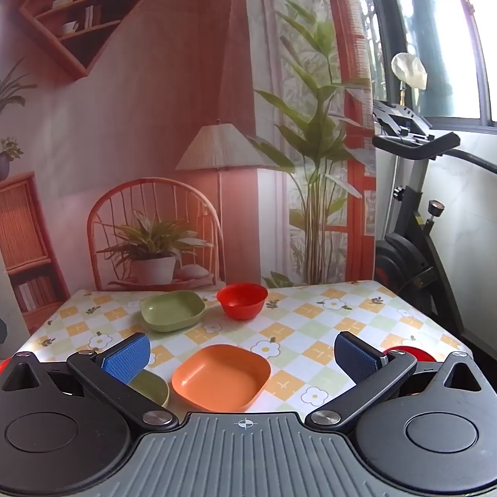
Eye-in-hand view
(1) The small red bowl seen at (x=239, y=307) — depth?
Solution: 60.2 cm
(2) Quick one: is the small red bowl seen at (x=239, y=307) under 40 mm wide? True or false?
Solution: false
